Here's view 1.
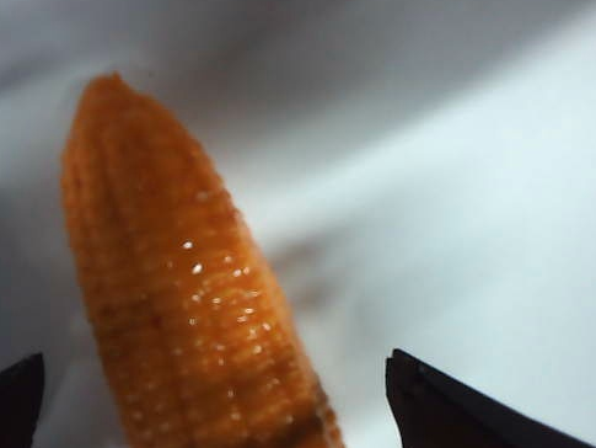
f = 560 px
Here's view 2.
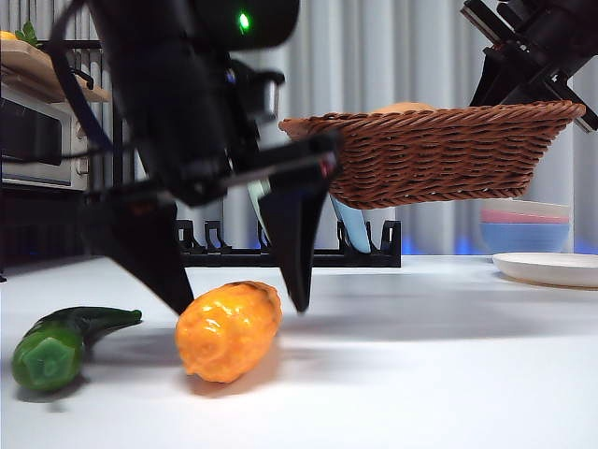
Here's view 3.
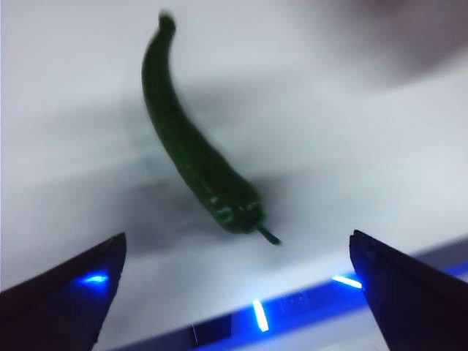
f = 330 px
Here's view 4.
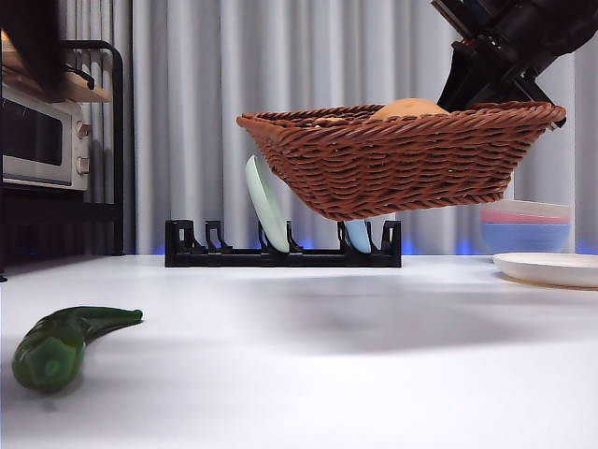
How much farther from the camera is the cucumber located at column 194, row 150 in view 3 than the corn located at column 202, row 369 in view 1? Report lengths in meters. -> 0.080
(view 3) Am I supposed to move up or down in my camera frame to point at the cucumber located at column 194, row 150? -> up
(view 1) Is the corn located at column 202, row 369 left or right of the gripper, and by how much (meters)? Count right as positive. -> -0.003
